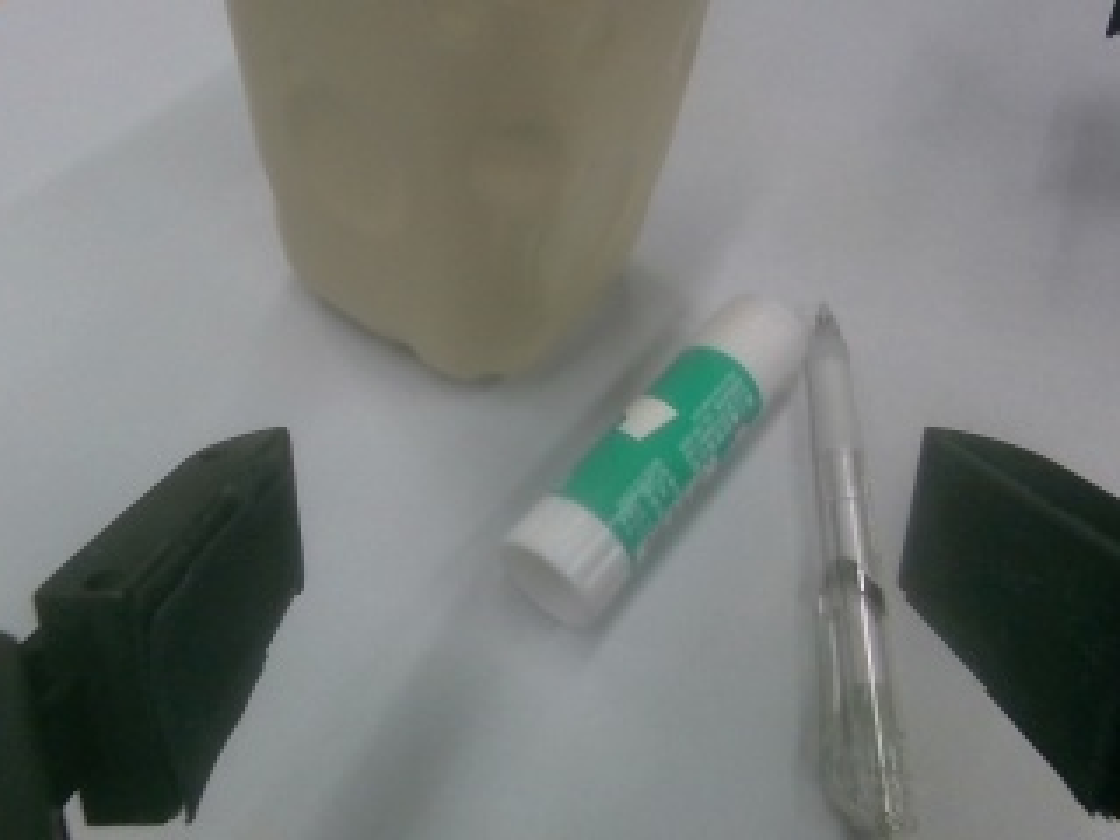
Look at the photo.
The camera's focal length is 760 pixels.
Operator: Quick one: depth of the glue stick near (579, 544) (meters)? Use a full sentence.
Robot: Relative to the camera, the glue stick near (579, 544) sits at a depth of 0.156 meters.
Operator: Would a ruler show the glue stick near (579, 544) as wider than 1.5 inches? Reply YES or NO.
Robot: NO
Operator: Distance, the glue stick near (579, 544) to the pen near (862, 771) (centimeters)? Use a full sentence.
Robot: The vector from the glue stick near (579, 544) to the pen near (862, 771) has a length of 7.5 centimeters.
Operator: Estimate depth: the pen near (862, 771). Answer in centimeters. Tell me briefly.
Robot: The depth of the pen near (862, 771) is 15.5 centimeters.
